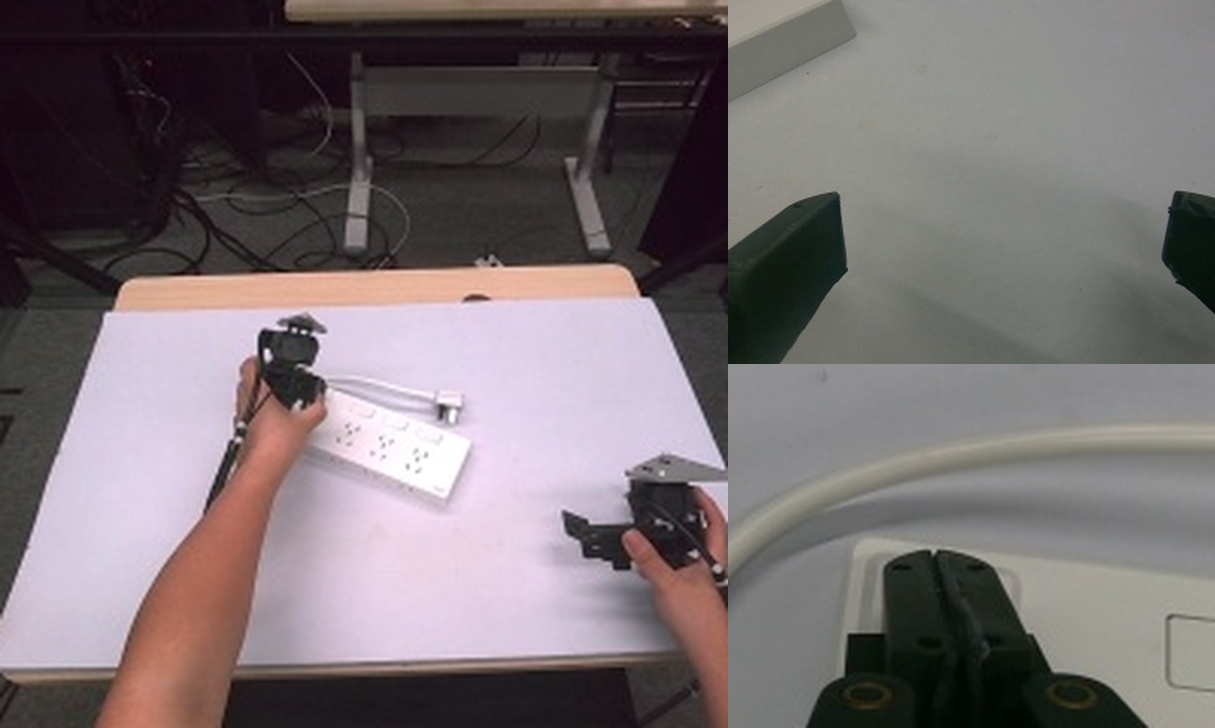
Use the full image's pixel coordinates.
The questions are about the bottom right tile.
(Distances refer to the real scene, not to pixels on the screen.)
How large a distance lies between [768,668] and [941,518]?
5.3 centimetres

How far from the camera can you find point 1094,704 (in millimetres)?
75

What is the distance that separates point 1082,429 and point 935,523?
3.9 cm

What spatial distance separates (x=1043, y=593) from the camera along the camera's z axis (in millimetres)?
117

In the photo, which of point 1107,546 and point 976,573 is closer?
point 976,573

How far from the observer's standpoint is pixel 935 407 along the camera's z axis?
15.6cm

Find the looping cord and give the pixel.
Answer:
[762, 529]

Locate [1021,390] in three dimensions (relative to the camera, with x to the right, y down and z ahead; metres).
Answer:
(0.012, -0.039, 0.161)

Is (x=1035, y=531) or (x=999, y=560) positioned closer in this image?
(x=999, y=560)

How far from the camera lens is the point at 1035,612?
115 mm

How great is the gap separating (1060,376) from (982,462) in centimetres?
4.5

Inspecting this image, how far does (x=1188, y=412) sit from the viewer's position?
0.548 feet

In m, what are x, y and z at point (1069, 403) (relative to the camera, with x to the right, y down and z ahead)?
(0.024, -0.036, 0.162)

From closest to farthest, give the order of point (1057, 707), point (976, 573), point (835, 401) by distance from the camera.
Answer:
point (1057, 707)
point (976, 573)
point (835, 401)

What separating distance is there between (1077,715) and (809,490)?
0.267 ft

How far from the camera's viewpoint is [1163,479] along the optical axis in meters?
0.159

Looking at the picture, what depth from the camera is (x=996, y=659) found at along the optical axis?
80mm

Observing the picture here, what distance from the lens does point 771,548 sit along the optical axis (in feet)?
0.446
